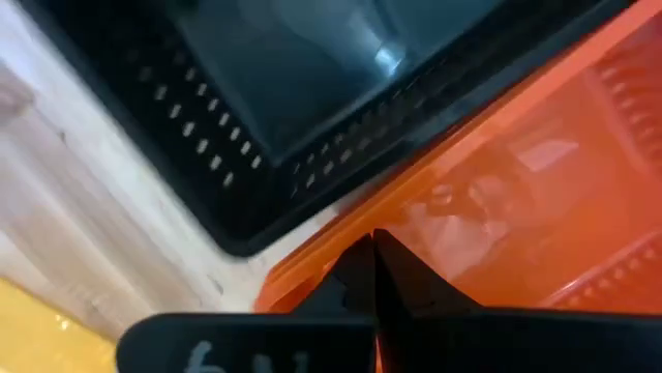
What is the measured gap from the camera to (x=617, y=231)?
7.97 inches

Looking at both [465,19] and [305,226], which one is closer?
[465,19]

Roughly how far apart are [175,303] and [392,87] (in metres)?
0.20

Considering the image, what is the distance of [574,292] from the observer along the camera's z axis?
0.21 meters

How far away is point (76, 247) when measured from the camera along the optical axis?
219 millimetres

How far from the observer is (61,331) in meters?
0.24

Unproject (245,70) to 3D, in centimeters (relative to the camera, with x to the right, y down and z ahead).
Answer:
(-5.1, -6.6, 18.5)

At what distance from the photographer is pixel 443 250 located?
20.4 centimetres

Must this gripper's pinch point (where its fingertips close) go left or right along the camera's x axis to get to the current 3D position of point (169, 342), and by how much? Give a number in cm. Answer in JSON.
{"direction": "left", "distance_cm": 2.8}

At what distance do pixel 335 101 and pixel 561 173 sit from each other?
5.45 inches

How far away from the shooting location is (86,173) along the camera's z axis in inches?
8.11

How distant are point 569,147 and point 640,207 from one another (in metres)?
0.06

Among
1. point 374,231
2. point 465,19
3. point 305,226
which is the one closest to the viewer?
point 374,231

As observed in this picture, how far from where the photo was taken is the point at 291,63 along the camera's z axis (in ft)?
0.60

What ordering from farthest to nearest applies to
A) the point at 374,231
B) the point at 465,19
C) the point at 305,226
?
the point at 305,226 > the point at 465,19 > the point at 374,231

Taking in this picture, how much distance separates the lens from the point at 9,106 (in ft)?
0.65

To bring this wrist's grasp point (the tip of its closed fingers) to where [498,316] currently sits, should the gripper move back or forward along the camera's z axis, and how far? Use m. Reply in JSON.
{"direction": "back", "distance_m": 0.073}

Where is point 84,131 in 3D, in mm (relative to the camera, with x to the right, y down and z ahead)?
(-153, -35, 199)

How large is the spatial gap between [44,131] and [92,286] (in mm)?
107

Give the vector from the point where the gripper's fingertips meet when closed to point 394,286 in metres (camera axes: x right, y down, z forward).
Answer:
(0.002, 0.002, -0.039)

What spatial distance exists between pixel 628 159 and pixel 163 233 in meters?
0.29

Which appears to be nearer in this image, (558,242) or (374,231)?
(374,231)

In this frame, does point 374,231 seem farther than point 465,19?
No

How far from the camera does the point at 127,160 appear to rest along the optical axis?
0.20 m

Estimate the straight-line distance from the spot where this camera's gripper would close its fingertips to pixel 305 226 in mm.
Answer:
103

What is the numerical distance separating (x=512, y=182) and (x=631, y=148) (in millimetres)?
69

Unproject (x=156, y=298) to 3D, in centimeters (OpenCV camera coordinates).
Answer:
(-12.4, 7.6, 22.7)
